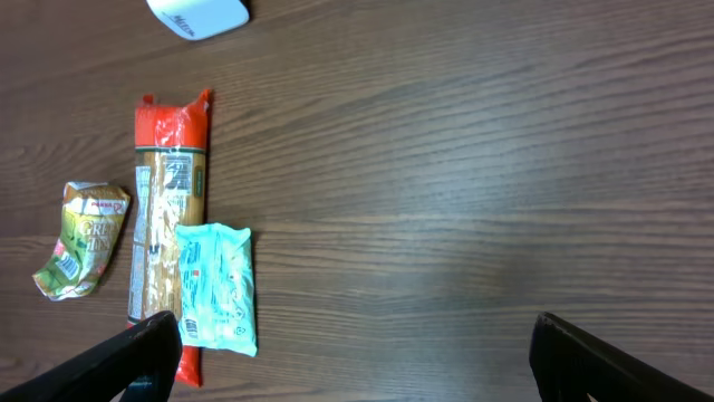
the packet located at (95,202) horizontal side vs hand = left
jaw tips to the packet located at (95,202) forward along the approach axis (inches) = 11
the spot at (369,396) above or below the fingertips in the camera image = below
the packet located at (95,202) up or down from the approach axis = down
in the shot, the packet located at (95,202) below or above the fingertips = above
